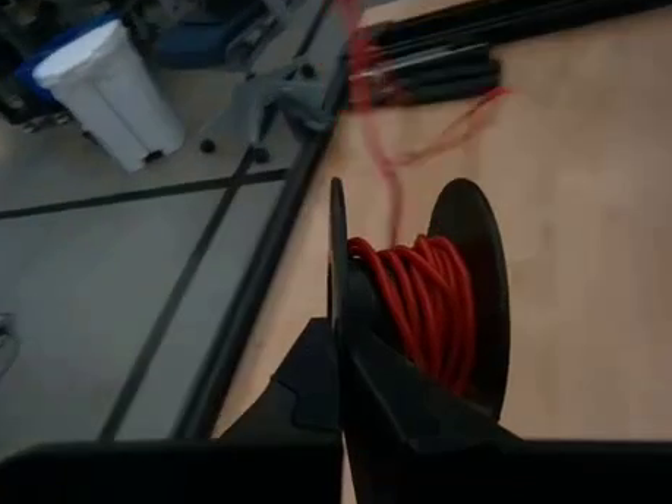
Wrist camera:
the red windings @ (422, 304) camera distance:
12 centimeters
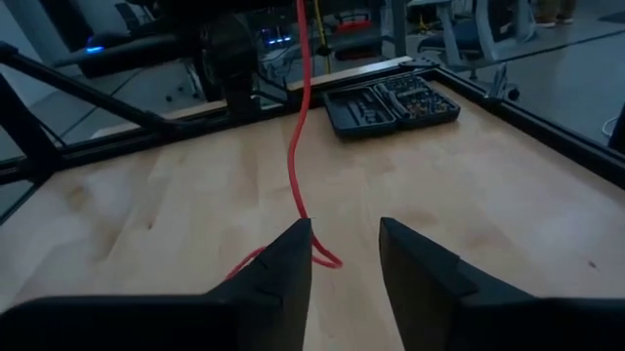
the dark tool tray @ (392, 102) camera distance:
49 centimeters
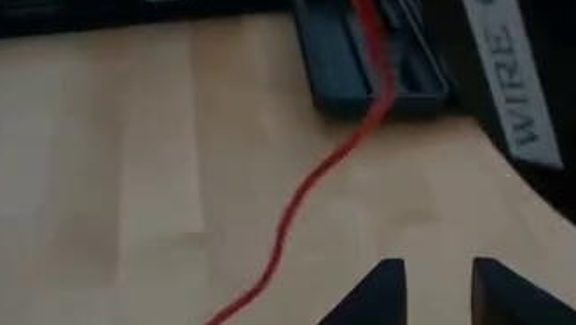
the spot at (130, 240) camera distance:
31 centimeters
